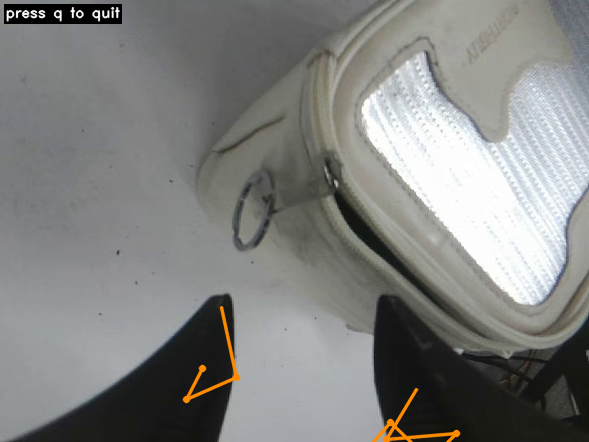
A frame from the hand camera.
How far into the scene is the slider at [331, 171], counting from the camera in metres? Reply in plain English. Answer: It's about 0.136 meters away.
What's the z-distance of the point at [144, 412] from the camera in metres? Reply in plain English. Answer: 0.068 meters from the camera.
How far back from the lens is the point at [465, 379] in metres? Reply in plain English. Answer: 0.079 meters, roughly.
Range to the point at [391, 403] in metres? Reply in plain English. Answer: Looks like 0.103 meters.
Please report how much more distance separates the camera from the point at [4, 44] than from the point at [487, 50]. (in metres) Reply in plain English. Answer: 0.051 meters behind.
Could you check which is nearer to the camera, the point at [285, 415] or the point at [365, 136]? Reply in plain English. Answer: The point at [365, 136], it seems.
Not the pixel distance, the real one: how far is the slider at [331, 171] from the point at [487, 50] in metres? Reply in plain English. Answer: Around 0.086 meters, point to point.
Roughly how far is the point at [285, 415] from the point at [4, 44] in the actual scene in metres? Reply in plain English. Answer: They're about 0.250 meters apart.
